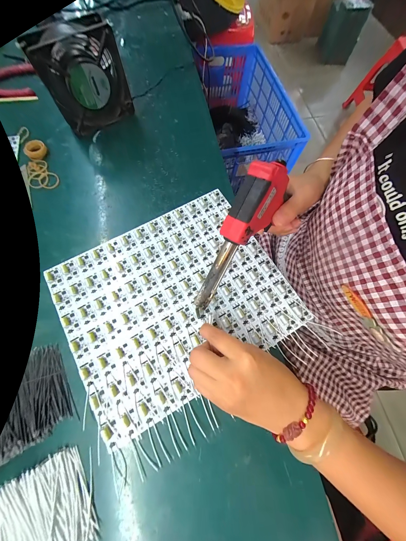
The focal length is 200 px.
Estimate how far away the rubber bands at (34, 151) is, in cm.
35.2
